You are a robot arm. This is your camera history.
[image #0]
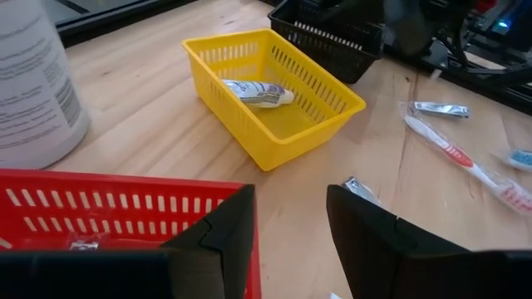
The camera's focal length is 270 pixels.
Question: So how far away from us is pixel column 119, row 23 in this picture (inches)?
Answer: Around 13.7 inches.

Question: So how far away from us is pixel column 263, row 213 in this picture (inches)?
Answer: Around 8.5 inches.

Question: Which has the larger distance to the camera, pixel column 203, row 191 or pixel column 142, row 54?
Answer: Pixel column 142, row 54.

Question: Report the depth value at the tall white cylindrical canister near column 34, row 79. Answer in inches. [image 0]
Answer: Around 6.4 inches.

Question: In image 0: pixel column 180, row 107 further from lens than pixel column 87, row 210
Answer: Yes.

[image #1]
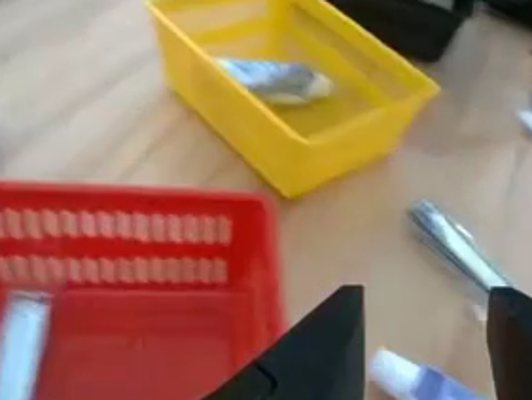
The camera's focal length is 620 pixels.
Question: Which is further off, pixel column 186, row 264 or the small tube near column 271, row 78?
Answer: The small tube near column 271, row 78.

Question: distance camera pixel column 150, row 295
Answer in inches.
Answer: Around 11.6 inches.

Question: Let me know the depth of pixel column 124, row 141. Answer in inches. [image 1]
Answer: Around 14.7 inches.

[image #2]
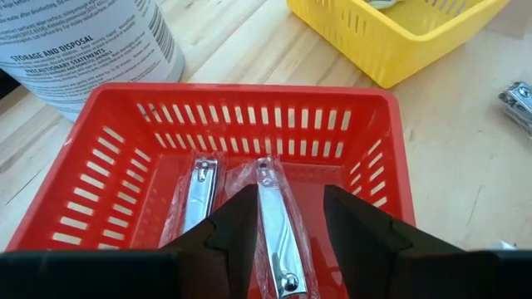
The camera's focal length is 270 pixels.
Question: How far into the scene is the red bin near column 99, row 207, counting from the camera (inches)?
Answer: Around 5.3 inches.

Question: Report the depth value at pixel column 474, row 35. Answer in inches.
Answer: Around 8.2 inches.

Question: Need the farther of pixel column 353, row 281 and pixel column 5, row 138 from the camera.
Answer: Pixel column 5, row 138.

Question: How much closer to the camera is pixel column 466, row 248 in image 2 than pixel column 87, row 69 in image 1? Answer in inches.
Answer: 10.9 inches.

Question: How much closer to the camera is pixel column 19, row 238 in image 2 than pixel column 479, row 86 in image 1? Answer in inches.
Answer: 14.8 inches.

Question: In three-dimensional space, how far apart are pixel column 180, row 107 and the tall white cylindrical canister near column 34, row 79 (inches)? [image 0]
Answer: Around 4.9 inches.

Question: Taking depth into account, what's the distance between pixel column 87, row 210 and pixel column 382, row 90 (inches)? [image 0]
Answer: Around 14.7 inches.

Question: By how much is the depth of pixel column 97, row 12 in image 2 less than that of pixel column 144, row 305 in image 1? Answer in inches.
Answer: 6.0 inches.

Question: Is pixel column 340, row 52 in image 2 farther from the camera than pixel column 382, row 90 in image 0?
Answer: No.

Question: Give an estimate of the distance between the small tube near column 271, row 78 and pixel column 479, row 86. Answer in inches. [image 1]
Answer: Around 7.7 inches.

